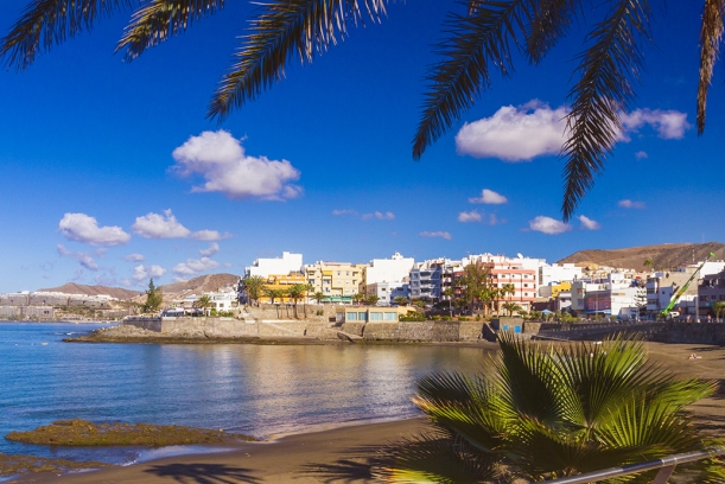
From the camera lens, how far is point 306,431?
23313 millimetres

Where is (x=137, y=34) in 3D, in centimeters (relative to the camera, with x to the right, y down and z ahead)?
(-158, -144, 457)

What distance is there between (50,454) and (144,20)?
58.9 ft

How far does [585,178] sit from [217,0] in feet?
13.0

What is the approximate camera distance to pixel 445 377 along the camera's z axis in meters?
5.30

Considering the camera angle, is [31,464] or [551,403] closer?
[551,403]

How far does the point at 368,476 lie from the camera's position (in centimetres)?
1334

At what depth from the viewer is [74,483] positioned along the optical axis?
1460cm

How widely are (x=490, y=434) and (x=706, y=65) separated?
4.17 meters

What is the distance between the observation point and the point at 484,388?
17.0 ft

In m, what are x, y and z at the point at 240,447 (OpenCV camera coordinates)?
(-3.64, 6.10, 19.64)

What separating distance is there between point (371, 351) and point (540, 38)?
227 feet

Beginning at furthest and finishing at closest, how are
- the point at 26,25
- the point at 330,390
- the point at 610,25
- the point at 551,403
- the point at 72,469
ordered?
the point at 330,390, the point at 72,469, the point at 610,25, the point at 551,403, the point at 26,25

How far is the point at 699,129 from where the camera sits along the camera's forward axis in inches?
263

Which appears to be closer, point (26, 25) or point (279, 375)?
point (26, 25)

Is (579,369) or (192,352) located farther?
(192,352)

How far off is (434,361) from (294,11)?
187 feet

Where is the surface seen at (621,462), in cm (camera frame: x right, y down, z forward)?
(156, 134, 417)

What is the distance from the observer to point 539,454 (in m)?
4.29

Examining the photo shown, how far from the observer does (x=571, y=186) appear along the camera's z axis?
675cm

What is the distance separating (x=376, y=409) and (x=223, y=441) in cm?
950

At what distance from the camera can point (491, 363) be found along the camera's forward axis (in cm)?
532

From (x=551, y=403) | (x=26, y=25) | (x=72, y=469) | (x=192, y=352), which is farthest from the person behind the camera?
(x=192, y=352)
